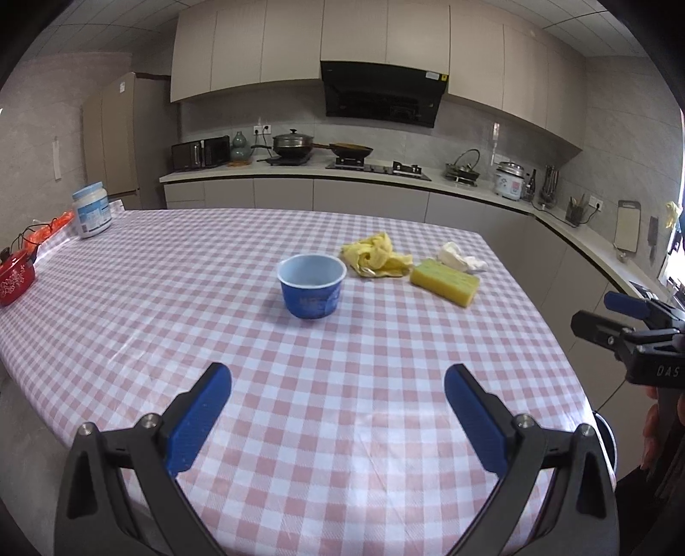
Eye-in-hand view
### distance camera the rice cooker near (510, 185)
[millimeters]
About 1462 mm.

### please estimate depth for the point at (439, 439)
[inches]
About 8 in.

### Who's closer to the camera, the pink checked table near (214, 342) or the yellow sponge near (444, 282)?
The pink checked table.

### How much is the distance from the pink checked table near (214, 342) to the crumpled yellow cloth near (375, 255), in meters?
About 0.26 m.

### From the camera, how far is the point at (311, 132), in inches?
About 74 in.

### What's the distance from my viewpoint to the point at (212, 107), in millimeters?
About 1753 mm.

